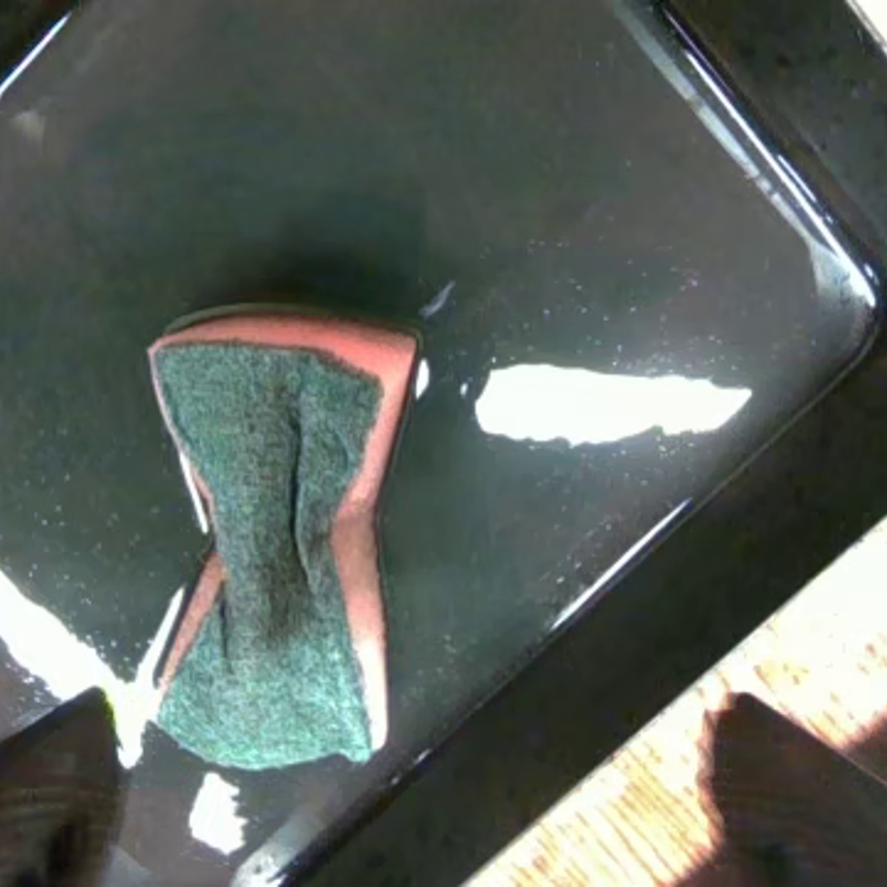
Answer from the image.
Between the black tray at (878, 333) and the sponge, the end-of-arm tool is nearest to the sponge.
